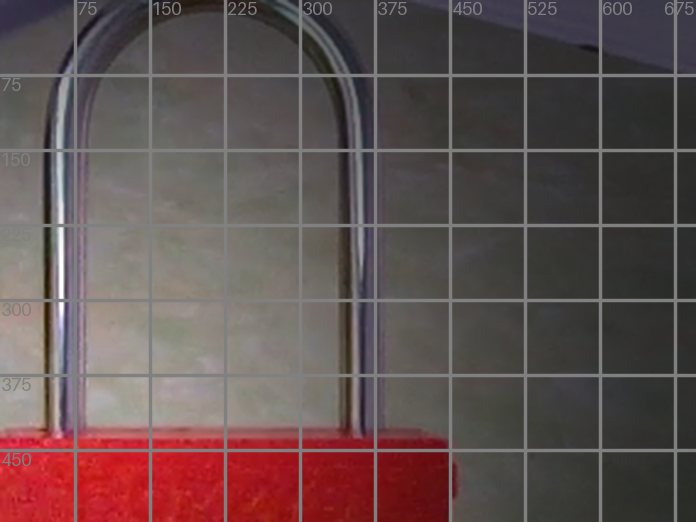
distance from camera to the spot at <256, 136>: 0.575 m
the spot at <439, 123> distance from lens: 0.595 m
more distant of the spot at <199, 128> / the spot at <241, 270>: The spot at <199, 128>
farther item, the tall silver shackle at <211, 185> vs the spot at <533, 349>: The tall silver shackle at <211, 185>
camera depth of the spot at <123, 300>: 0.444 m
